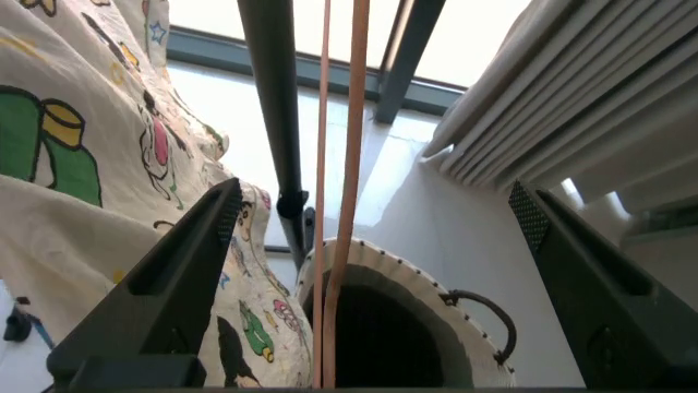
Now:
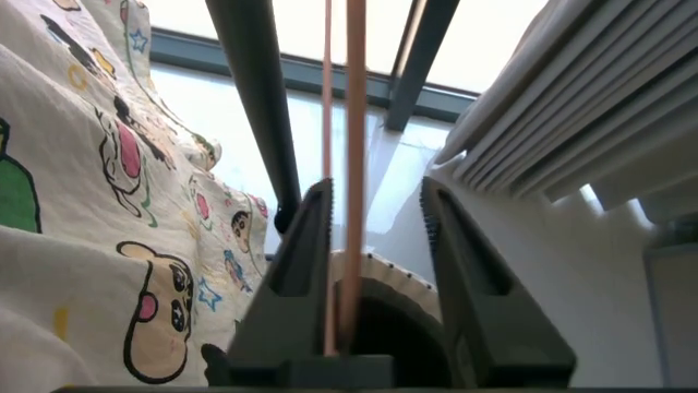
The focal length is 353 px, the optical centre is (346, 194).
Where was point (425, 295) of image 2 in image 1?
[415, 280]
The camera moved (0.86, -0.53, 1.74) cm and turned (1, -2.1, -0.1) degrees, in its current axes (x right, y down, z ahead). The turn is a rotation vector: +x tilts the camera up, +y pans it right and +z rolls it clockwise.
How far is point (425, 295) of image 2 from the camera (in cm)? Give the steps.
Same point in image 1: (415, 280)
Lens distortion: small
Corrected for the turn = (415, 280) rotated by (-1, 2.1, 0.1) degrees = (429, 287)
Parallax in y = 287 - 295 = -8 px, too small to triangulate
Depth ≈ 62.6 cm
